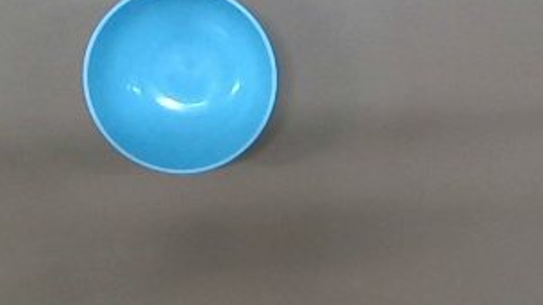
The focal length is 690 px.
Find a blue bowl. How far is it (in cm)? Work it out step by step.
Location: (181, 79)
Edges: (84, 77), (275, 77)
Size in pixels = 275 − 84 = 191 px
True size ≈ 13.3 cm
Distance = focal length × true size / size in pixels = 690 × 13.3 / 191 = 48.0 cm
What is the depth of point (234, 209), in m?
0.55
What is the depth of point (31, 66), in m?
0.53
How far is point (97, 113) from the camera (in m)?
0.48
